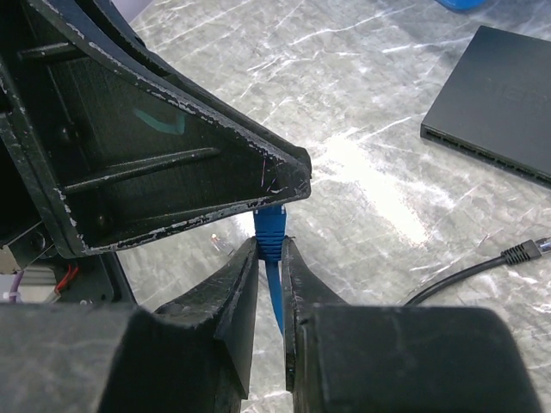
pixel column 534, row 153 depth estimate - 245 mm.
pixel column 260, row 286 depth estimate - 320 mm.
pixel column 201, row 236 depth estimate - 356 mm.
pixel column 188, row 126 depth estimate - 114 mm.
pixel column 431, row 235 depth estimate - 279 mm.
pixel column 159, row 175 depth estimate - 121 mm.
